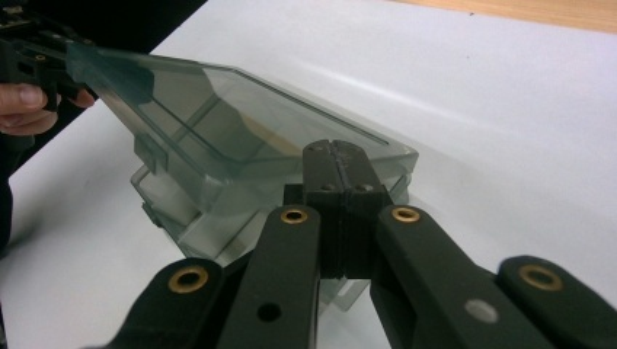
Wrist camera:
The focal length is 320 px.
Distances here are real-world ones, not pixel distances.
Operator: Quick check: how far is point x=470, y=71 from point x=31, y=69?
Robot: 32.7 cm
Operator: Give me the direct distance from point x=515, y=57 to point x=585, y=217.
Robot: 13.6 cm
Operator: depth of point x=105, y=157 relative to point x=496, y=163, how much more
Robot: 17.3 cm
